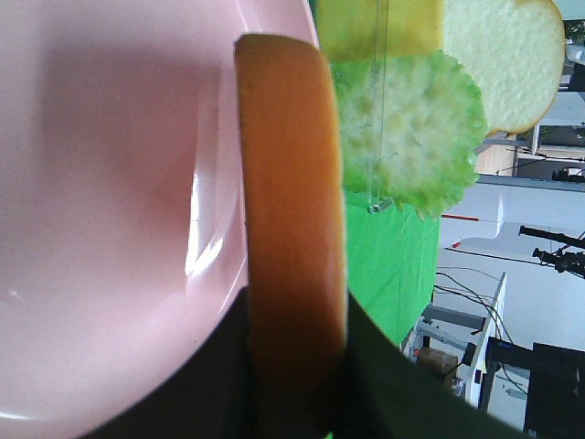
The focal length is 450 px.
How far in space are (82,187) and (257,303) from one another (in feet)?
0.333

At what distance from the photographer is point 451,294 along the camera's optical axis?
3058 millimetres

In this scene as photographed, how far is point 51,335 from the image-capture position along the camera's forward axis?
14.8 centimetres

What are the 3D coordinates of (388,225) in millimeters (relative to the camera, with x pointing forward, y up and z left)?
(473, -27, -103)

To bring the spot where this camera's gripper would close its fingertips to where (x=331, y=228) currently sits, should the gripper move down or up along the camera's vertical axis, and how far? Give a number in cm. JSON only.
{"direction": "up", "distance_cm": 2.7}

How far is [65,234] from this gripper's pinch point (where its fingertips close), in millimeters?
81

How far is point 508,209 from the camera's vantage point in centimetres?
171.6

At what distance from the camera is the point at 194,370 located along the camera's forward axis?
7.8cm

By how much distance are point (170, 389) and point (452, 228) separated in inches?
73.23

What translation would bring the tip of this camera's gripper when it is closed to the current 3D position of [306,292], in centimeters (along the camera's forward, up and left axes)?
(-4.5, 1.6, -0.3)

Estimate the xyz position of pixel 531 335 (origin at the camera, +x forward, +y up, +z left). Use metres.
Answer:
(2.826, -0.841, -1.492)

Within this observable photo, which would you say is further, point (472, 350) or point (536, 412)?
point (536, 412)

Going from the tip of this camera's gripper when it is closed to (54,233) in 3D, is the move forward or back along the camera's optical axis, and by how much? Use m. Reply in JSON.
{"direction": "forward", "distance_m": 0.024}

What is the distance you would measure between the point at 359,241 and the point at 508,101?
163mm

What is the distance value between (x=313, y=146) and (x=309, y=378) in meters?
0.040

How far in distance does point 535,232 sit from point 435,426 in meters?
3.063

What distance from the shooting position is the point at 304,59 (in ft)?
0.265

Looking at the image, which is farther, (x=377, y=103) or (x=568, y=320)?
(x=568, y=320)

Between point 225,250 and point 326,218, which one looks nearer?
point 326,218

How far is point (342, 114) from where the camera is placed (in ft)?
0.956

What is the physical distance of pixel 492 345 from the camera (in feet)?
6.478

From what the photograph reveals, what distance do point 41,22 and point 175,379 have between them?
0.369 ft

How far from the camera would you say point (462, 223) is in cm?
179.1

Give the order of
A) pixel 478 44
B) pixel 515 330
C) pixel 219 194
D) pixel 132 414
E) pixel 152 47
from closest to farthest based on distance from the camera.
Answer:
pixel 132 414 → pixel 152 47 → pixel 219 194 → pixel 478 44 → pixel 515 330

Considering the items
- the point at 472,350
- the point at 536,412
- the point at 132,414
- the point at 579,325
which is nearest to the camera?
the point at 132,414

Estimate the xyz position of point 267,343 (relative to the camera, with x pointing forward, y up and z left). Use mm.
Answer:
(76, -24, 4)

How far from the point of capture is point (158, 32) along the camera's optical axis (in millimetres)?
171
